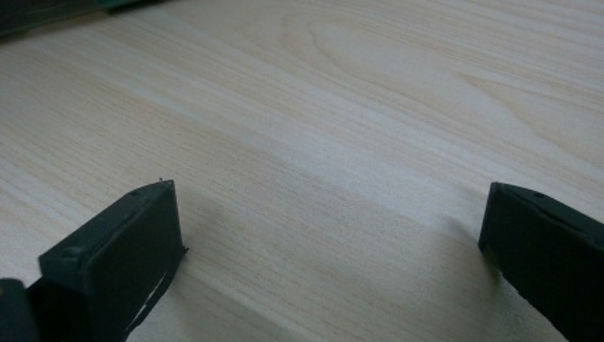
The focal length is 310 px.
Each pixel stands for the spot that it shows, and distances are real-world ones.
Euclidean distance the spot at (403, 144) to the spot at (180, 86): 9 centimeters
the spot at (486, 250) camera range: 10 centimeters
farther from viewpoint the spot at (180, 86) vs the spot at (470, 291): the spot at (180, 86)
